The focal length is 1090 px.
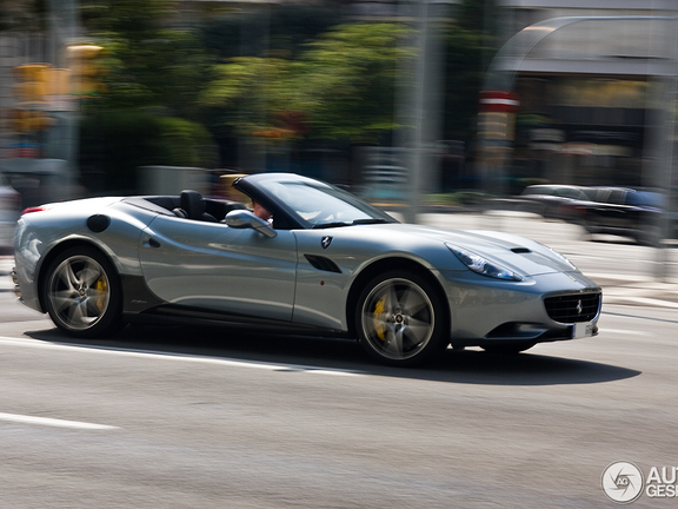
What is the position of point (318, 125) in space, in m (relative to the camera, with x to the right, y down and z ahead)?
(-1.05, -6.56, 55.62)

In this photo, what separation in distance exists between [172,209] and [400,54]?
46.0 m

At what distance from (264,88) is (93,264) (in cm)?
4206

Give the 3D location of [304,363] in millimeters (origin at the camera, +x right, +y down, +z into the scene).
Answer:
(-231, 725, 7280)

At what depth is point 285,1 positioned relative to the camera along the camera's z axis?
66.6 meters

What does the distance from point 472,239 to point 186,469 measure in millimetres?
3291

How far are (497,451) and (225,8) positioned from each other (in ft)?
149

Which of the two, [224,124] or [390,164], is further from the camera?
[224,124]

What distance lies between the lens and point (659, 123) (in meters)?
15.5

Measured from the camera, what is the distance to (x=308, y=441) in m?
5.10

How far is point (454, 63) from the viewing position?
59463 mm

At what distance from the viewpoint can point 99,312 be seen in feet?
26.3

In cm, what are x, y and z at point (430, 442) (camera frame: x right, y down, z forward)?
(43, 88, 511)

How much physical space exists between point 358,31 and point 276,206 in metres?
50.2

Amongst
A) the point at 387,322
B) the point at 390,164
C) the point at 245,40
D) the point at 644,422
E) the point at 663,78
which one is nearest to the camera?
the point at 644,422

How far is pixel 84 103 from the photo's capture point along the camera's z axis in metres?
31.7

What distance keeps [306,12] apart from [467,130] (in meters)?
13.7

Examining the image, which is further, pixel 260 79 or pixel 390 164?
pixel 260 79

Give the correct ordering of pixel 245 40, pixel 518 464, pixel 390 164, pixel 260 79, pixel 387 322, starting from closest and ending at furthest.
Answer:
pixel 518 464
pixel 387 322
pixel 390 164
pixel 260 79
pixel 245 40

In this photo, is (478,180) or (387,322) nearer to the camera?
(387,322)

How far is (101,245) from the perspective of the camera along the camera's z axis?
794 cm

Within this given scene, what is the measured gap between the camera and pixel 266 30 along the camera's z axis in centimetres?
5313

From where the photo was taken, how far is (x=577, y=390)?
6469 mm
